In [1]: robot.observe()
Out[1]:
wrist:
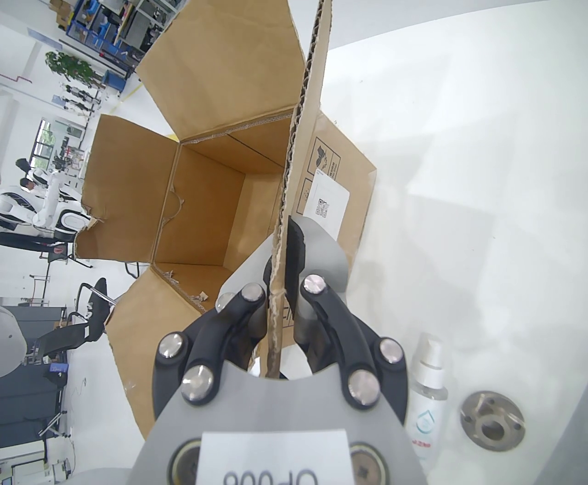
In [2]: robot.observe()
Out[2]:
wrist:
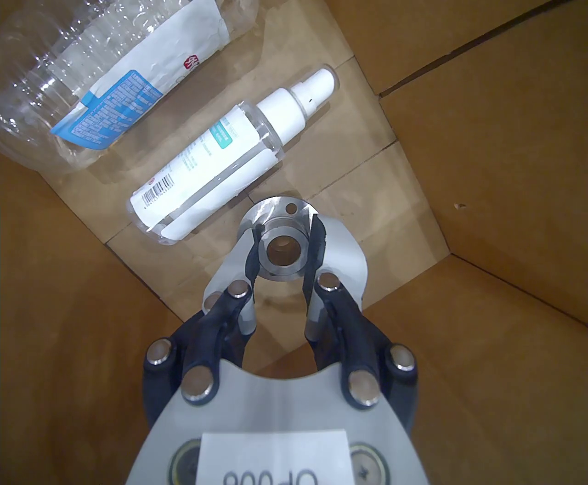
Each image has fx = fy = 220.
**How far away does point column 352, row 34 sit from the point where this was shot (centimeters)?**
Close to 12.4 cm.

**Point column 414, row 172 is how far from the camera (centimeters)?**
16.0 cm, roughly.

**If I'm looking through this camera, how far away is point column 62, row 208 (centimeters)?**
Looks like 14.4 cm.

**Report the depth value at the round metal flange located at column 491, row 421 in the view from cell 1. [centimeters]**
I'd estimate 17.7 cm.

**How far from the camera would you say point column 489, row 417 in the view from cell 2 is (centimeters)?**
10.3 cm from the camera.

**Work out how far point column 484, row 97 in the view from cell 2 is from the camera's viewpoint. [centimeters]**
About 8.0 cm.

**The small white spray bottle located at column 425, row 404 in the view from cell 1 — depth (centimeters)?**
It's 20.9 cm away.

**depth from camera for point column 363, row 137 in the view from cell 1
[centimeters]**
About 33.9 cm from the camera.

